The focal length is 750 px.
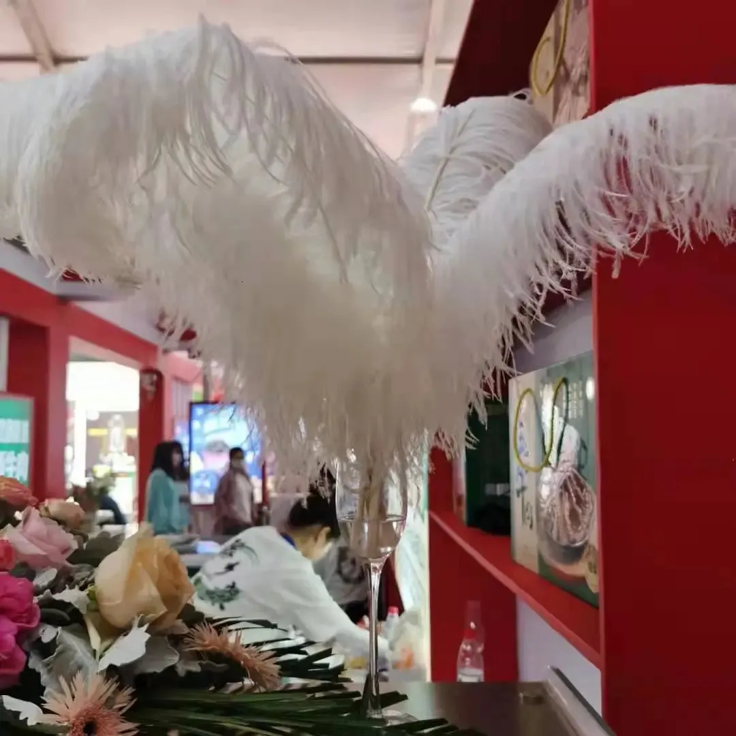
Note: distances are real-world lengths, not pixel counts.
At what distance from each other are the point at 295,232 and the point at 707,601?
44cm

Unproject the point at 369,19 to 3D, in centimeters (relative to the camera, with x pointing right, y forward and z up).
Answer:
(1, 232, 107)

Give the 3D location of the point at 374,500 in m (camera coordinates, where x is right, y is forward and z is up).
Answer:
(0.01, 0.68, -0.12)

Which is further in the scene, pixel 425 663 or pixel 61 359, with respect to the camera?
pixel 61 359

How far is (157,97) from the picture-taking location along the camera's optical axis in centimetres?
46

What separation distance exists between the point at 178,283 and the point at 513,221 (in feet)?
0.87

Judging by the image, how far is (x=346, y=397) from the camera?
60 centimetres

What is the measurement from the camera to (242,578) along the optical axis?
6.34ft

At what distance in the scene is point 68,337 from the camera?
4738 millimetres

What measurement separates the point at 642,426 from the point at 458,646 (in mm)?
1181

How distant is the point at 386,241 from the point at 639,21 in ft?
1.04

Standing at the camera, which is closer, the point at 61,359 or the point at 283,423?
the point at 283,423

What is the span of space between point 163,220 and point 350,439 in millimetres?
225

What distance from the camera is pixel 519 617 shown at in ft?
5.25

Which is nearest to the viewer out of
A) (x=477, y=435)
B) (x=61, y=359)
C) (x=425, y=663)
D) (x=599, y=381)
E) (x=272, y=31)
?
(x=599, y=381)

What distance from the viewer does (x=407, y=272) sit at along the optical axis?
548 millimetres

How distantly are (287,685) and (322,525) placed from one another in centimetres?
328

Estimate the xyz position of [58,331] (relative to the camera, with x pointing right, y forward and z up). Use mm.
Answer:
(-1868, 4559, 220)

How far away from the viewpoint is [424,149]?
0.79 m

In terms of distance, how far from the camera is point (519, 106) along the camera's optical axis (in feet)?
2.57

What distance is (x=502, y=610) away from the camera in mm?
1626

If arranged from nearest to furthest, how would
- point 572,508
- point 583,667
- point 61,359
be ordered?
point 572,508 → point 583,667 → point 61,359

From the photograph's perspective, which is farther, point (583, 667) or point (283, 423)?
point (583, 667)
